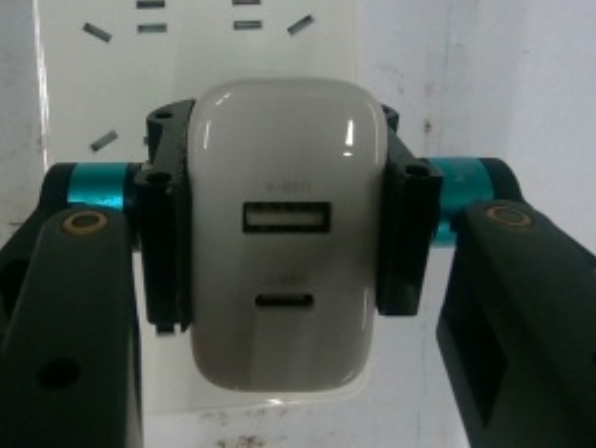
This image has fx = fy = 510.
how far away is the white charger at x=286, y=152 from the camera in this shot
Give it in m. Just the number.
0.088
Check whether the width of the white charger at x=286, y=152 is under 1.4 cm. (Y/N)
N
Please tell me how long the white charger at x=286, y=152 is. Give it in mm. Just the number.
60
